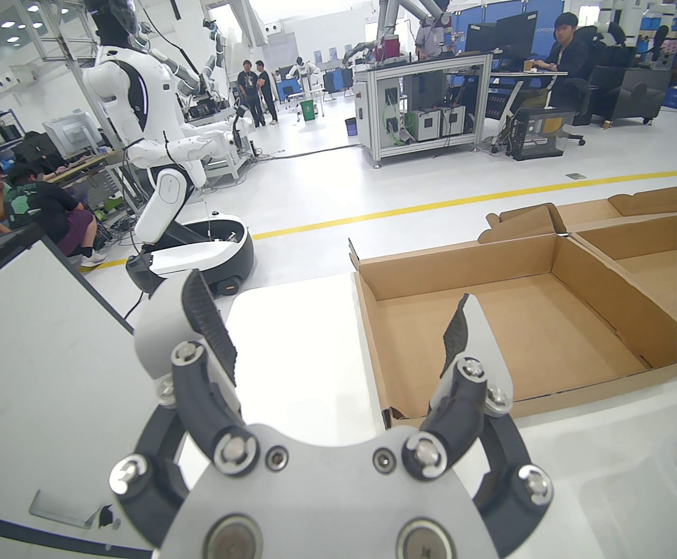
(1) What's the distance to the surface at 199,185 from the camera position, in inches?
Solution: 54.3
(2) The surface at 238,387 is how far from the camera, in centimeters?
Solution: 34.2
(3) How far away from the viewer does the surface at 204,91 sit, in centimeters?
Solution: 318.4
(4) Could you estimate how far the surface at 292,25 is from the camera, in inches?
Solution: 183.1
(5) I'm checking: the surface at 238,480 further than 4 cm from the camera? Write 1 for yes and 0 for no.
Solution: 1
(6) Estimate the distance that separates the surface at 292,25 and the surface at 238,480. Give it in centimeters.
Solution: 688.9
